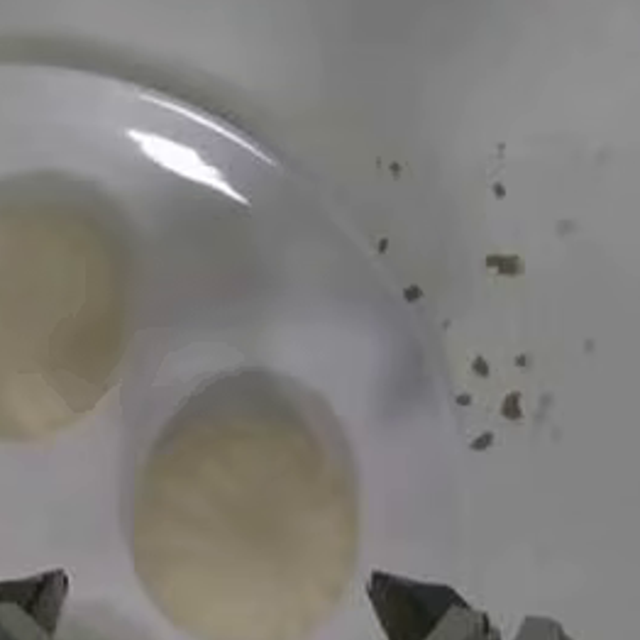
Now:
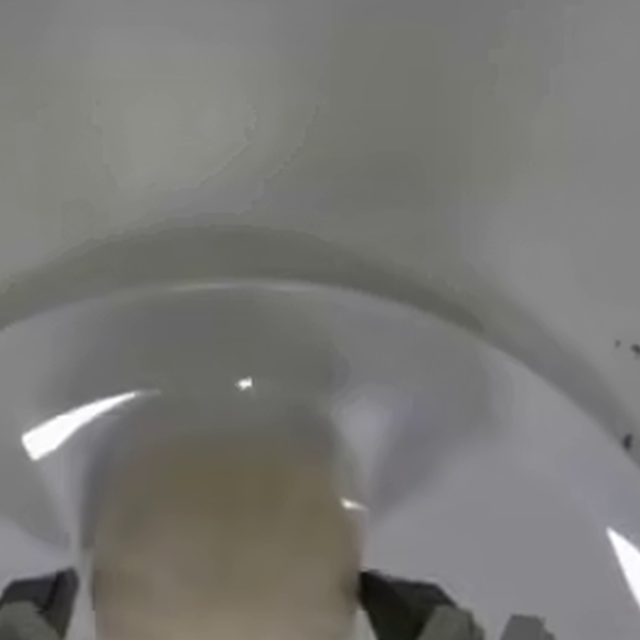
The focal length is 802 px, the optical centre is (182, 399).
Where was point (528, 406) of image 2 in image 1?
[288, 202]
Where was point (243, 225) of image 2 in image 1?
[52, 40]
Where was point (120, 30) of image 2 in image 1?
out of view
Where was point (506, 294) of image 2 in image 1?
[282, 113]
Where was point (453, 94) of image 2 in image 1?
out of view
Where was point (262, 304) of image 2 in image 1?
[53, 96]
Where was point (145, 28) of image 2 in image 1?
out of view
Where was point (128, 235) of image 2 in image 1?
out of view
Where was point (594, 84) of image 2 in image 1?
out of view
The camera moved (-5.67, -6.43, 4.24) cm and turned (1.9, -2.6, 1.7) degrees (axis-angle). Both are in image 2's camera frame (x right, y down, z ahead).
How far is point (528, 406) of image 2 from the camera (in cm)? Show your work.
Same point in image 1: (288, 202)
Lens distortion: small
Corrected for the turn = (288, 202) rotated by (-1.9, 2.6, -1.7) degrees = (319, 225)
Disparity in x = 319 - 528 = -209 px
Pixels from centre = 319 - 182 = 137 px
Depth = (focal length × move right - pixels from centre × move ahead) / disparity = (802 × (-5.67) - 137 × 4.24) / (-209) = (-4547.34 - 580.88) / (-209) = -5128.22 / (-209) = 24.5 cm
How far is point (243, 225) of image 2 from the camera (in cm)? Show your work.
Same point in image 1: (52, 40)
Lens distortion: small
Corrected for the turn = (52, 40) rotated by (-1.9, 2.6, -1.7) degrees = (81, 77)
Disparity in x = 81 - 243 = -162 px
Pixels from centre = 81 - 182 = -101 px
Depth = (focal length × move right - pixels from centre × move ahead) / disparity = (802 × (-5.67) - (-101) × 4.24) / (-162) = (-4547.34 - (-428.24)) / (-162) = -4119.1 / (-162) = 25.4 cm
